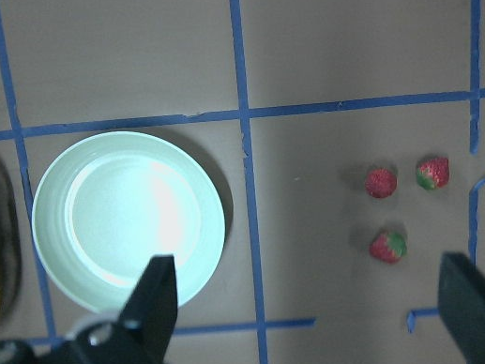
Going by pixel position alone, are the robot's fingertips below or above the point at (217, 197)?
below
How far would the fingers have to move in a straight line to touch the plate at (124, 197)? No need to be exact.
35 cm
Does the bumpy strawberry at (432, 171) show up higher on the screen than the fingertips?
yes
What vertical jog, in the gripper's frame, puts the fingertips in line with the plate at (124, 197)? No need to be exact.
down: 7 cm
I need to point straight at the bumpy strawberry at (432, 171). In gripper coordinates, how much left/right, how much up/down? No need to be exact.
right: 14 cm; down: 3 cm
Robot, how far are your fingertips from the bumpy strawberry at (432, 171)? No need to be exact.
32 cm
